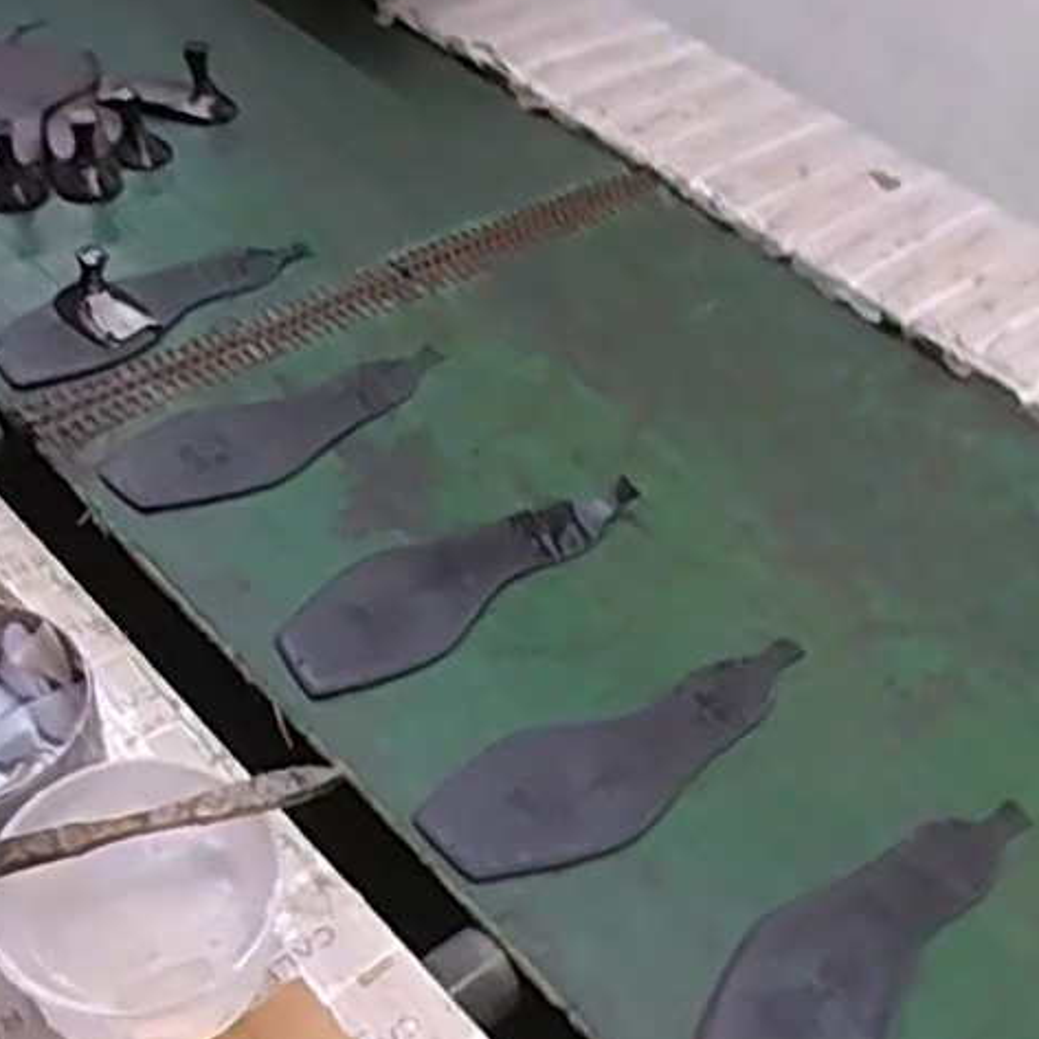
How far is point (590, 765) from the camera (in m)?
0.687
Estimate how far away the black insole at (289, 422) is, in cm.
83.7
